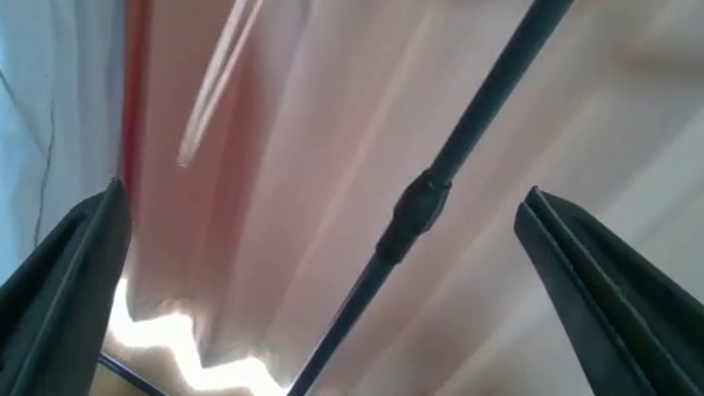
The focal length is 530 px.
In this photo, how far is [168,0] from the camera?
0.56m

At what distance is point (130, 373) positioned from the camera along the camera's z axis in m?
0.97

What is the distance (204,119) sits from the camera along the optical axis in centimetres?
65.0

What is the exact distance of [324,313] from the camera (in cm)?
85.5

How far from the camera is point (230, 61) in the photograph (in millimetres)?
591

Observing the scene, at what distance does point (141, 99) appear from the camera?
0.67 meters

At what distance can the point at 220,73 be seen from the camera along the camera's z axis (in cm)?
60.5

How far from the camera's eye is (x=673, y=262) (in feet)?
2.14

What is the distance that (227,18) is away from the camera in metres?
0.56
